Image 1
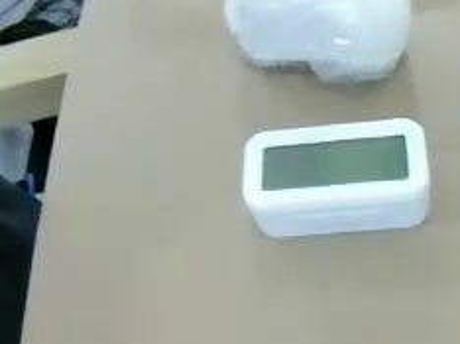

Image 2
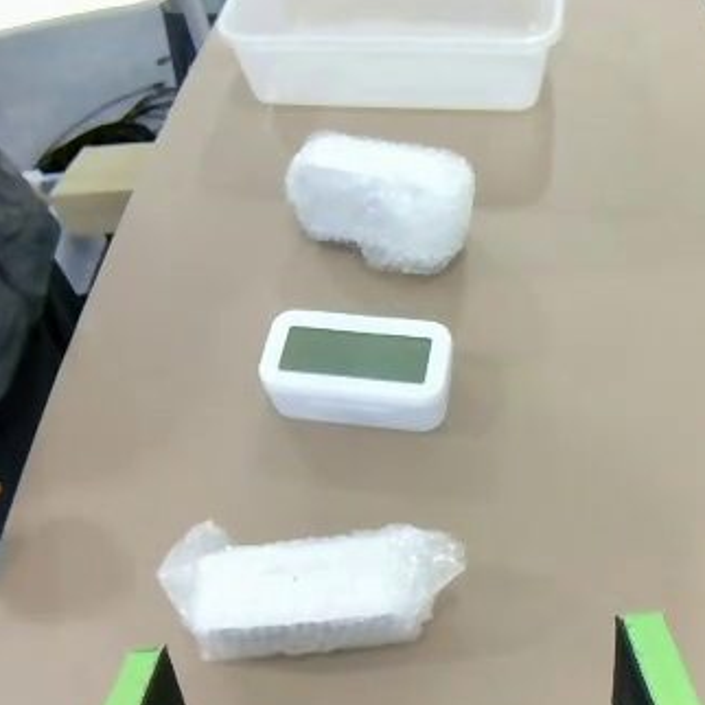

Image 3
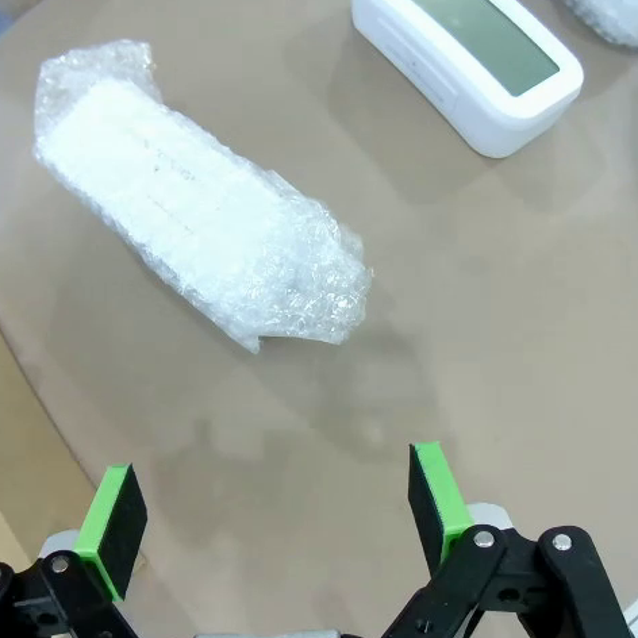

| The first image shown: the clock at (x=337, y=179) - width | 8 cm. |
